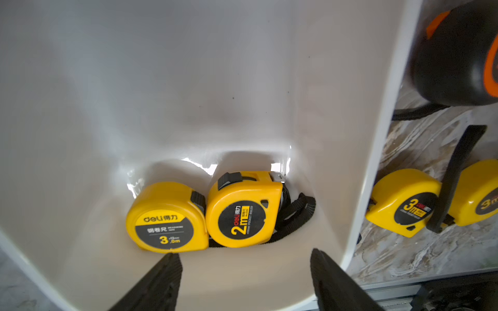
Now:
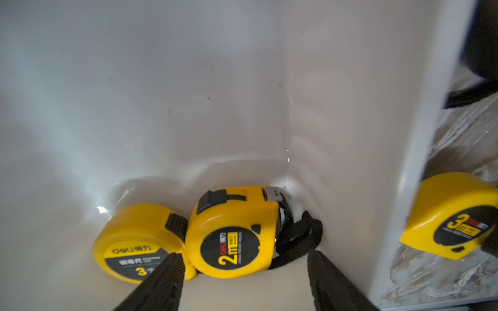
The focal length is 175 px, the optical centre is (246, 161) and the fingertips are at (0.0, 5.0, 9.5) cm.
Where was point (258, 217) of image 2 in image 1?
[267, 194]
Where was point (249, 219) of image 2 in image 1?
[260, 195]
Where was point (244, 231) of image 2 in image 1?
[255, 205]
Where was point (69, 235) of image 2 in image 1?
[103, 205]
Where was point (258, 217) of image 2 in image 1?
[267, 193]
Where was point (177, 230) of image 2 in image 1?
[199, 203]
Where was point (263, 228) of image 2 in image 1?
[269, 203]
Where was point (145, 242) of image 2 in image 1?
[173, 212]
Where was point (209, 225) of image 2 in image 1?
[228, 198]
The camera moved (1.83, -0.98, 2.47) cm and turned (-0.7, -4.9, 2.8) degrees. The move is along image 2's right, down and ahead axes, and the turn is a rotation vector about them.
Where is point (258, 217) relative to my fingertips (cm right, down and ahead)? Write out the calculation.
Same point in image 1: (267, 194)
Lens distortion: small
Corrected for the turn = (267, 194) rotated by (0.7, 4.9, -2.8) degrees = (284, 191)
Disparity in x = 284 − 258 = 26 px
Pixels from centre = 284 − 246 = 38 px
Depth = (focal length × move right − pixels from centre × move ahead) ÷ disparity = (175 × 1.83 − 38 × 2.47) ÷ 26 = (320.25 − 93.86) ÷ 26 = 226.39 ÷ 26 = 8.7 cm
Right of the camera ≈ 0.6 cm
Down from the camera ≈ 2.6 cm
Offset = (right, down, depth) − fingertips = (0.6, 2.6, 8.7) − (0.0, 5.0, 9.5) = (0.6, -2.4, -0.8) cm
Between the fingers? no
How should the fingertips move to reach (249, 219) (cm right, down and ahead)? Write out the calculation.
Same point in image 1: (260, 195)
Lens distortion: small
Corrected for the turn = (260, 195) rotated by (0.7, 4.9, -2.8) degrees = (277, 192)
Disparity in x = 277 − 249 = 28 px
Pixels from centre = 277 − 246 = 31 px
Depth = (focal length × move right − pixels from centre × move ahead) ÷ disparity = (175 × 1.83 − 31 × 2.47) ÷ 28 = (320.25 − 76.57) ÷ 28 = 243.68 ÷ 28 = 8.7 cm
Right of the camera ≈ 0.2 cm
Down from the camera ≈ 2.7 cm
Offset = (right, down, depth) − fingertips = (0.2, 2.7, 8.7) − (0.0, 5.0, 9.5) = (0.2, -2.3, -0.8) cm
Between the fingers? no
